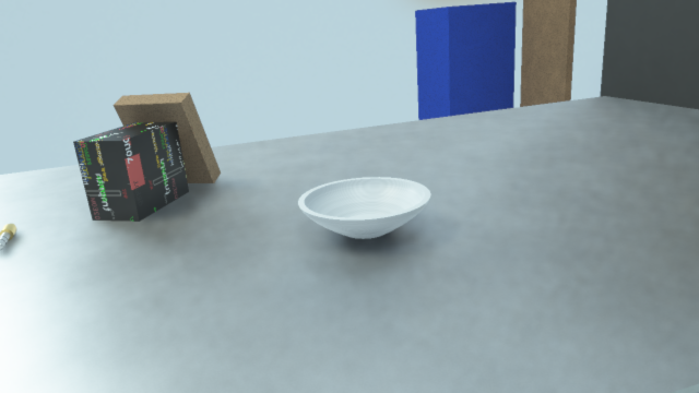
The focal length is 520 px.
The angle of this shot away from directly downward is 72°.
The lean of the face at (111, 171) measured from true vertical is 0°.
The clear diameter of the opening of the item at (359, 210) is 9.3cm.
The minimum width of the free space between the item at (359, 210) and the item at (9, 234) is 24.4cm.
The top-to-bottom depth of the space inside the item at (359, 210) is 2.3cm.
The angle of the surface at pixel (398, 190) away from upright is 42°.
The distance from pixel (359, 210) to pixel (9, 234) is 30.0cm.
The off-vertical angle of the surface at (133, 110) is 20°.
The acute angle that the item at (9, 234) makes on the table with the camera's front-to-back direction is 21°.
